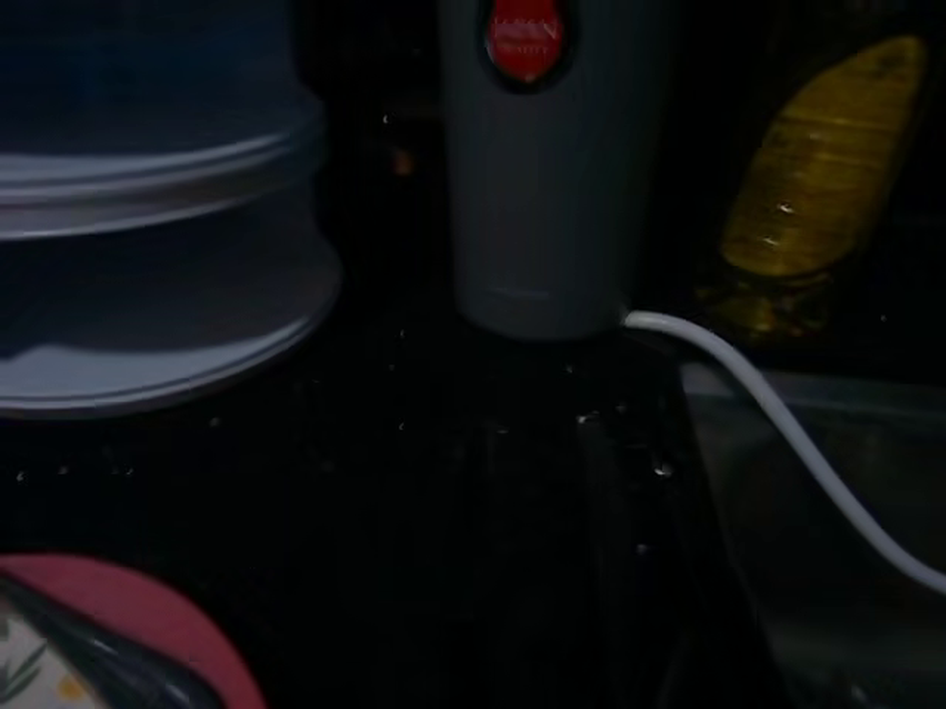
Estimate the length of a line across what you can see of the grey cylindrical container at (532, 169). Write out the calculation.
True span ~ 10.2 cm
Edges: (450, 169), (651, 169)
Span in the image = 651 - 450 = 201 px
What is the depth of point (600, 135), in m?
0.274
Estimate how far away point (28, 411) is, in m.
0.266
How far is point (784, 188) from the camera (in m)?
0.332
